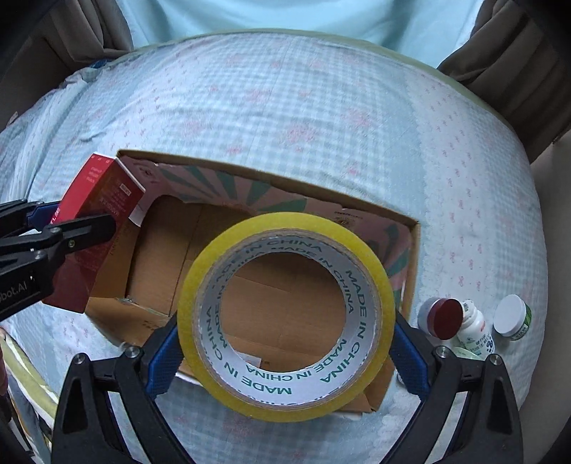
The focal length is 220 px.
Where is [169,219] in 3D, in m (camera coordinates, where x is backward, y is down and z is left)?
(-0.252, -0.032, 0.149)

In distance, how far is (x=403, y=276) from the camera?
158mm

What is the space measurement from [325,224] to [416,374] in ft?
0.249

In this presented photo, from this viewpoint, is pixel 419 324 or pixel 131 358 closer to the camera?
pixel 131 358

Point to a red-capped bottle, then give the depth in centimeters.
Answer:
[446,317], 19.9 centimeters

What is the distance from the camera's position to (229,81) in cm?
31.0

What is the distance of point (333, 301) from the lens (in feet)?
0.776

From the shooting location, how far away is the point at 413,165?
0.273 metres

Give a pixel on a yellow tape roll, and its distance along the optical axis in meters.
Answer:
(285, 313), 0.235 meters

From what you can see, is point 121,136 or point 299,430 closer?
point 299,430

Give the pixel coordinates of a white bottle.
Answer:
(474, 331)

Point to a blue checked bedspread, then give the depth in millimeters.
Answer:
(321,125), 284 millimeters

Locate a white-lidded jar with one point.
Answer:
[512,317]

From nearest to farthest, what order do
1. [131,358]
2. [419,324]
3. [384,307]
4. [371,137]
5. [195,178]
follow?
[131,358], [384,307], [195,178], [419,324], [371,137]

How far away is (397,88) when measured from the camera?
307mm

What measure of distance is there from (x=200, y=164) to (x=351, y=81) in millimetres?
330

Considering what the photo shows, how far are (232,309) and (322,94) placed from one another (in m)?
0.351

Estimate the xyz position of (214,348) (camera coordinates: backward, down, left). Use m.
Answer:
(-0.094, 0.050, 0.034)

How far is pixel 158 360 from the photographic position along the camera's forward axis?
0.218 feet

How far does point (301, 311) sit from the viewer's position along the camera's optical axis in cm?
23.5

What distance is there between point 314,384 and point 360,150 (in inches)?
11.34

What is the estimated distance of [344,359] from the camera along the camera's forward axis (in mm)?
100
